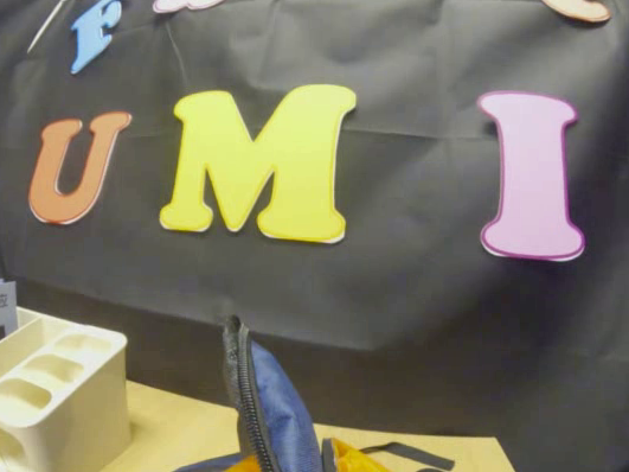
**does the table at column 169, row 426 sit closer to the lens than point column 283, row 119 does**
Yes

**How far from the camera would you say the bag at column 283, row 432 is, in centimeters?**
10.8 centimeters

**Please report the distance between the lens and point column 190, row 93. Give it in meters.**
0.725 meters

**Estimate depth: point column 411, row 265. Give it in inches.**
21.5 inches

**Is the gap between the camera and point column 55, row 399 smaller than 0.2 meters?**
No

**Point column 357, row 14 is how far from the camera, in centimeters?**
65.1 centimeters

